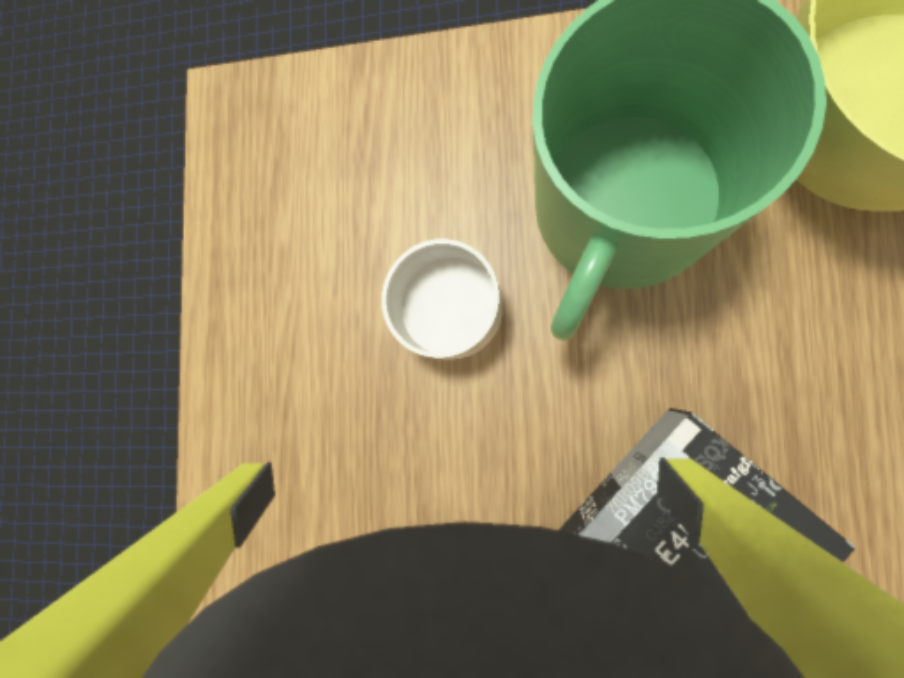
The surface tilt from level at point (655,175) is 0°.
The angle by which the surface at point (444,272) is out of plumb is 90°.
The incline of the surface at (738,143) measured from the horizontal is 90°.
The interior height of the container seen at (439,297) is 1.0 in.
